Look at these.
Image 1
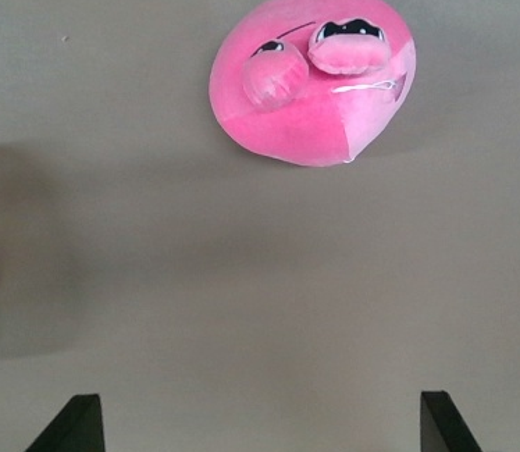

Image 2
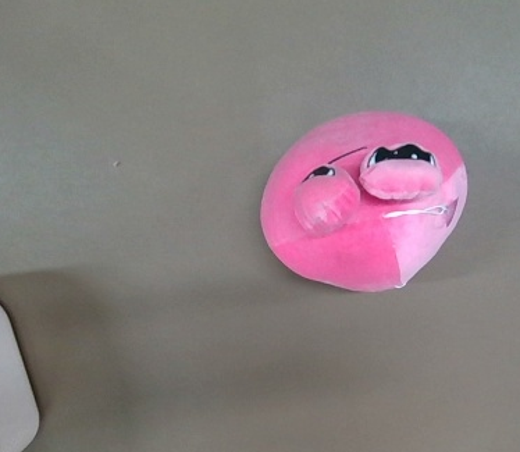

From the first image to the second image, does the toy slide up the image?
no
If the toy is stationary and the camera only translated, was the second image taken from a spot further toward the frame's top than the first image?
yes
